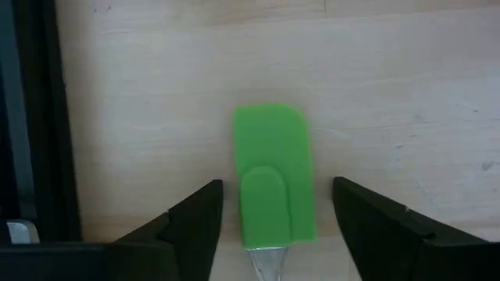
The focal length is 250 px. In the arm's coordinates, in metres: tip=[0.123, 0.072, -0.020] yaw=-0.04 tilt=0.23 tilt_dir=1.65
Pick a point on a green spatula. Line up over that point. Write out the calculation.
Green spatula: at (271, 140)
Spot straight below the gripper: (275, 187)
Error right in the image ≈ -0.002 m
Error up in the image ≈ 0.022 m
Image right, in the arm's axes = (cos(yaw), sin(yaw)) = (cos(-0.04), sin(-0.04)) = (0.999, -0.040)
Image up, in the arm's axes = (-sin(yaw), cos(yaw)) = (0.040, 0.999)
Move = error right × image right + error up × image up = -0.002 × (0.999, -0.040) + 0.022 × (0.040, 0.999) = (-0.001, 0.022) m
Goal = tip + move = (0.123, 0.072) + (-0.001, 0.022) = (0.122, 0.094) m
Length of the move = √((-0.001)² + 0.022²) = 0.022 m
Lined up already (within 0.02 m)? 0.022 ≥ 0.02, so no
